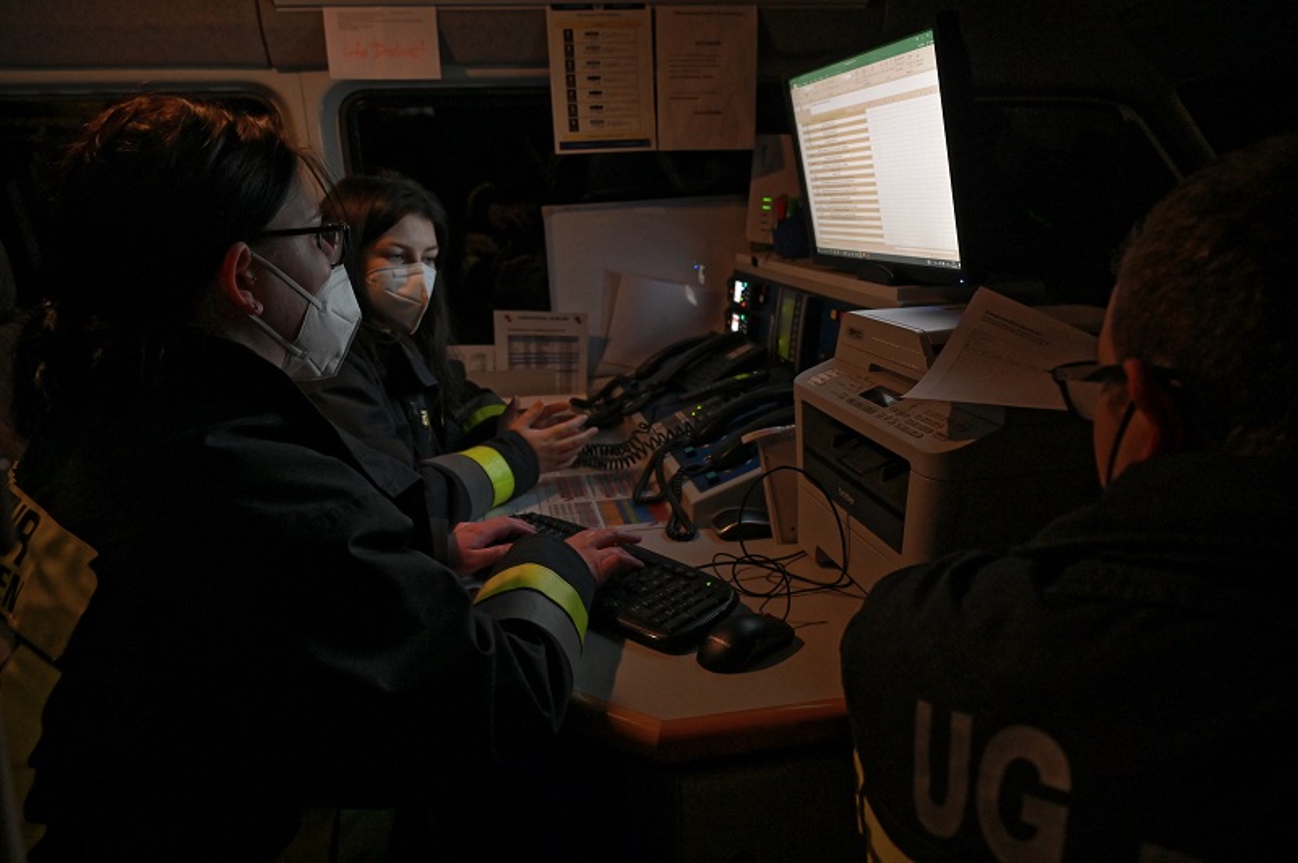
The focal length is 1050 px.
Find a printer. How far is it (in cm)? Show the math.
Pixel: (920, 455)
Opposite edges: (797, 419), (1092, 497)
Span in pixels = sqrt((1092 - 797)^2 + (497 - 419)^2) = 305 px
True span ≈ 37.3 cm
Distance = focal length * true span / span in pixels = 1050 * 37.3 / 305 = 128.4 cm
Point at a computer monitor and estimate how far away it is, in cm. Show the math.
Pixel: (888, 159)
Opposite edges: (888, 42), (888, 283)
Span in pixels = 283 - 42 = 241 px
True span ≈ 35.5 cm
Distance = focal length * true span / span in pixels = 1050 * 35.5 / 241 = 154.7 cm
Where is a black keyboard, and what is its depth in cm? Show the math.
Pixel: (653, 596)
Opposite edges: (516, 516), (711, 625)
Span in pixels = sqrt((711 - 516)^2 + (625 - 516)^2) = 223 px
True span ≈ 27.8 cm
Distance = focal length * true span / span in pixels = 1050 * 27.8 / 223 = 130.9 cm
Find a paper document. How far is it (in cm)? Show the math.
Pixel: (1003, 356)
Opposite edges: (904, 396), (1094, 336)
Span in pixels = sqrt((1094 - 904)^2 + (396 - 336)^2) = 199 px
True span ≈ 22.9 cm
Distance = focal length * true span / span in pixels = 1050 * 22.9 / 199 = 120.8 cm
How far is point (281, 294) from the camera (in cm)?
115.0
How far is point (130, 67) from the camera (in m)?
1.945
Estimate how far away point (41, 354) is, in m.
1.030
